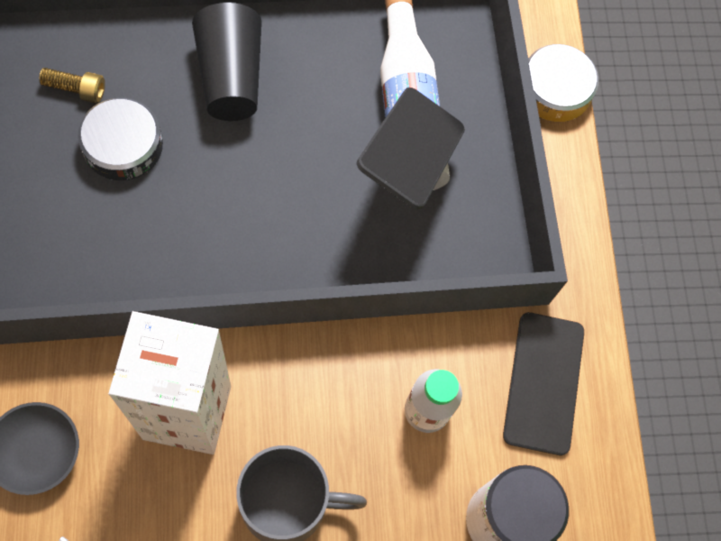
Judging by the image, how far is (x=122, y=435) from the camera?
0.967m

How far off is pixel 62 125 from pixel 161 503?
0.422 m

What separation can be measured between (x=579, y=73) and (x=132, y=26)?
1.666 ft

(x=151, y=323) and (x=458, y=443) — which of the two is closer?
(x=151, y=323)

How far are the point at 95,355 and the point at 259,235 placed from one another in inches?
8.17

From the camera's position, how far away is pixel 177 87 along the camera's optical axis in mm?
1099

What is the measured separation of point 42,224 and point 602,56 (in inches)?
59.01

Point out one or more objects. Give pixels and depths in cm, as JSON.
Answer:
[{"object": "bottle", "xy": [433, 400], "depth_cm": 90.2}, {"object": "can", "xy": [518, 507], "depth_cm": 86.1}]

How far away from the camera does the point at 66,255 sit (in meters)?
1.023

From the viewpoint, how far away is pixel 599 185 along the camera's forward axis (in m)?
1.097

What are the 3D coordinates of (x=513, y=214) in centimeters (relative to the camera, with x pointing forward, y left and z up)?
(107.5, -16.6, 6.1)

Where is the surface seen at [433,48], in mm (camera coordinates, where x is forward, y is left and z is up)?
(1140, -85, 256)

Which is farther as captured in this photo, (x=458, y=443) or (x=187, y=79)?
(x=187, y=79)

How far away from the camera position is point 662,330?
1.969 metres

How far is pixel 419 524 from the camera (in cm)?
95.8

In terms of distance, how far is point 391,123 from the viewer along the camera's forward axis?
0.987 meters

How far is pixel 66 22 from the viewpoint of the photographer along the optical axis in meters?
1.118

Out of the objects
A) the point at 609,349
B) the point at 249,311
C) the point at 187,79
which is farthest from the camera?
the point at 187,79
